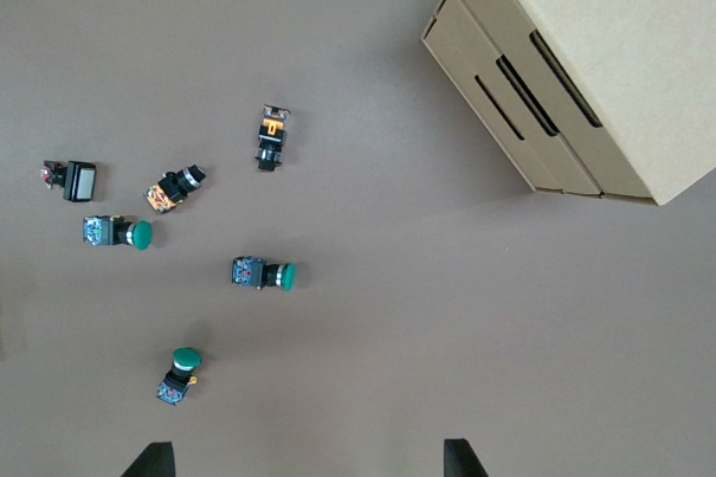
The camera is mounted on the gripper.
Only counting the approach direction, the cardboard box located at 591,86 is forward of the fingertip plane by 18.8 cm.
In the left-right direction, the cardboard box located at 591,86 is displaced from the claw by 19.6 cm to the right.
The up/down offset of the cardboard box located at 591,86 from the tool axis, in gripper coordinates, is 18.1 cm up.
